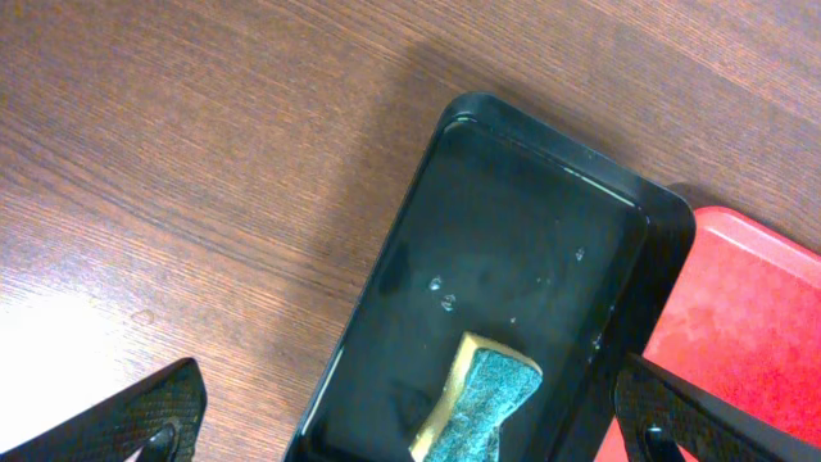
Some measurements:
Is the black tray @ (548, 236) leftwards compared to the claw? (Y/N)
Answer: N
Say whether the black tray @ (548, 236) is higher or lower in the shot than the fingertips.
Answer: higher
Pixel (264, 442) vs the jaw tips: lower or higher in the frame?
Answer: lower
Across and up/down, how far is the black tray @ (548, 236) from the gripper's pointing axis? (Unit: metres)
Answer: right: 0.099 metres, down: 0.062 metres
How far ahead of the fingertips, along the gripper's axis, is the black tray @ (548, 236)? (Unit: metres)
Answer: 0.196 metres
